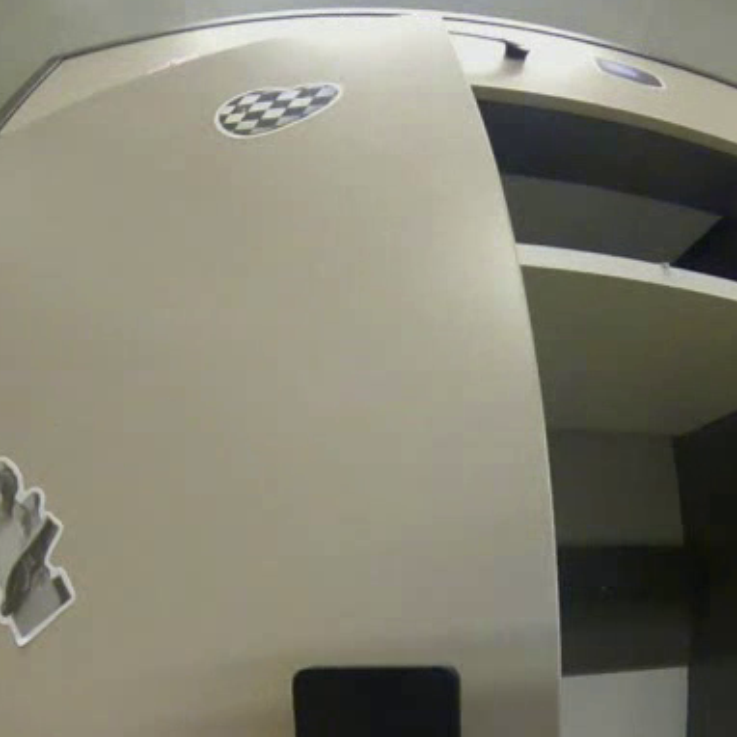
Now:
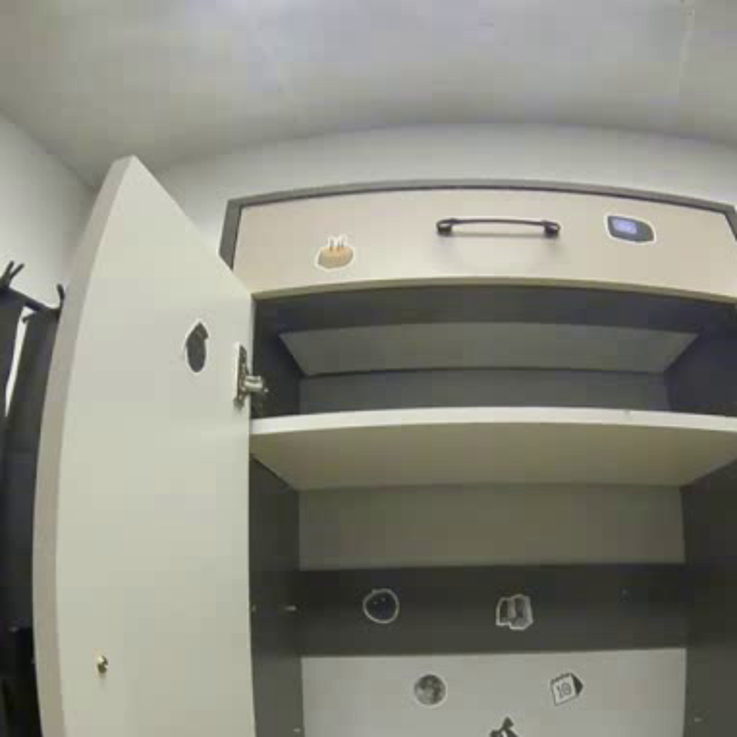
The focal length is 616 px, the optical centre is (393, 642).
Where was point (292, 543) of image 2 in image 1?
hidden
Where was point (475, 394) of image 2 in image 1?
hidden
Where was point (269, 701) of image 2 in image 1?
out of view
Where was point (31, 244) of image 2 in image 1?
out of view
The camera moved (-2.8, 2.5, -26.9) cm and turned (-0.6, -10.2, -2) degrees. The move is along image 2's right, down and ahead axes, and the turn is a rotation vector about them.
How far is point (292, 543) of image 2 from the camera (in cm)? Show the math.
Match in image 1: hidden, so can't triangulate
Estimated depth: about 72.4 cm
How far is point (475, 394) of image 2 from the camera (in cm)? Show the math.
Match in image 1: hidden, so can't triangulate
Estimated depth: about 71.7 cm
